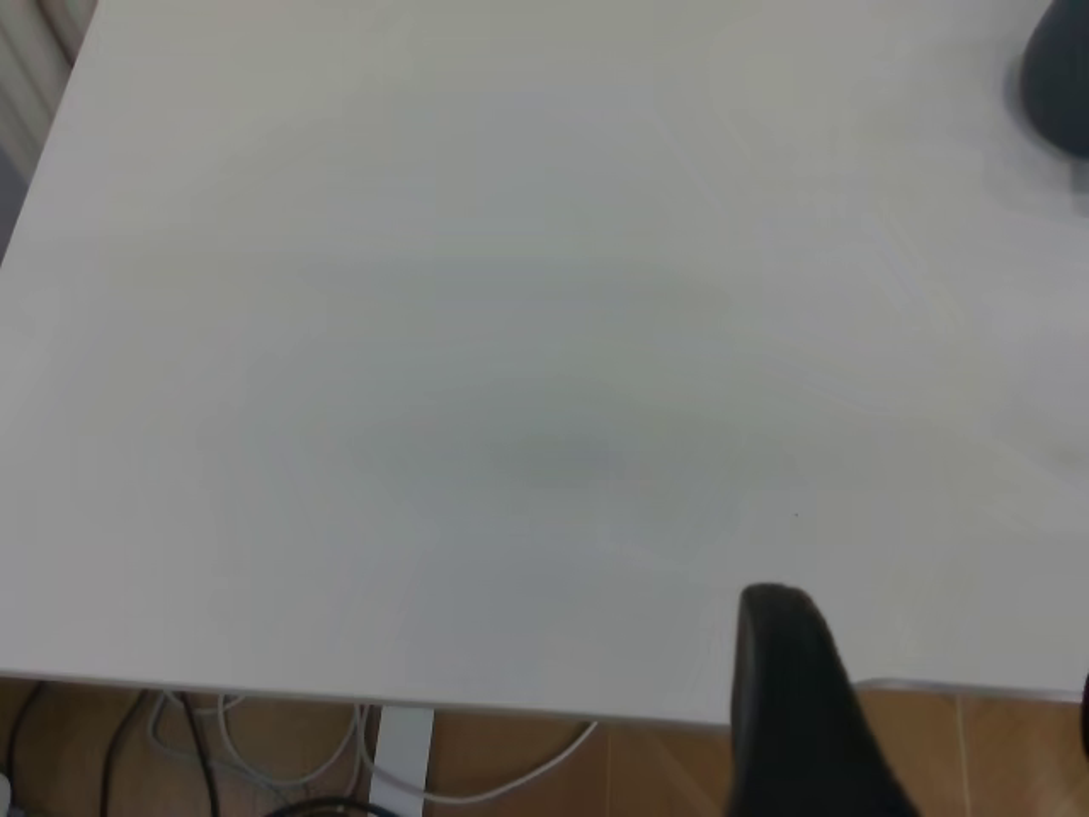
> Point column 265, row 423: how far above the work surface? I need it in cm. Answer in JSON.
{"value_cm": 0.0}
